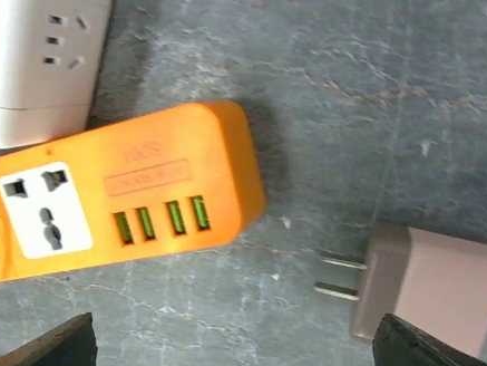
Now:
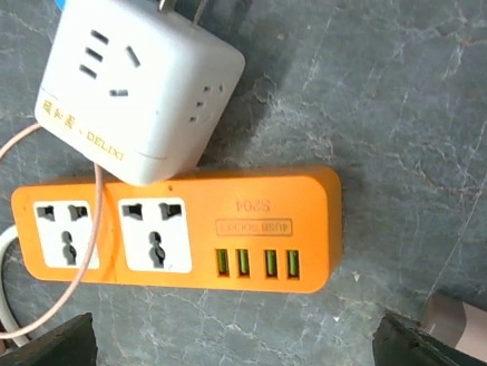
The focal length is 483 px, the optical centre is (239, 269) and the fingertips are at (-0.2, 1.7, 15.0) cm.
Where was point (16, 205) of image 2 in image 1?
out of view
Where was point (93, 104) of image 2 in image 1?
out of view
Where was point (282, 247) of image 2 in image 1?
[184, 195]
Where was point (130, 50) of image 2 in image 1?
out of view
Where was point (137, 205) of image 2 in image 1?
[19, 181]
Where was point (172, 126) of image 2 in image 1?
[16, 65]
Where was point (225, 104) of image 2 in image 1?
[99, 47]
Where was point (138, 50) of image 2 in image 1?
out of view
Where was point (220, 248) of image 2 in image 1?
[117, 211]
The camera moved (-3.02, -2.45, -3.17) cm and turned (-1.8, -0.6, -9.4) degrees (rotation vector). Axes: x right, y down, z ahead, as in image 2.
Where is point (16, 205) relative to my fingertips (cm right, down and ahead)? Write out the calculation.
In image 1: out of view, so can't triangulate
Depth by eye ≈ 23.9 cm
Right of the camera = (x − centre x) × depth ÷ focal length = (16 − 239) × 23.9 ÷ 483 = -11.0 cm
Down from the camera = (y − centre y) × depth ÷ focal length = (205 − 269) × 23.9 ÷ 483 = -3.2 cm
Offset = (right, down, depth) − fingertips = (-11.0, -3.2, 23.9) − (-0.2, 1.7, 15.0) = (-10.8, -4.9, 8.9) cm
Would the fingertips close on that exact spot? no
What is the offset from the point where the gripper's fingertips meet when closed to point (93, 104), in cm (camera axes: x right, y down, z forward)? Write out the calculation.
In image 1: out of view, so can't triangulate
Depth by eye ≈ 17.6 cm
Right of the camera = (x − centre x) × depth ÷ focal length = (93 − 239) × 17.6 ÷ 483 = -5.3 cm
Down from the camera = (y − centre y) × depth ÷ focal length = (104 − 269) × 17.6 ÷ 483 = -6.0 cm
Offset = (right, down, depth) − fingertips = (-5.3, -6.0, 17.6) − (-0.2, 1.7, 15.0) = (-5.1, -7.7, 2.6) cm
Would the fingertips close on that exact spot? no
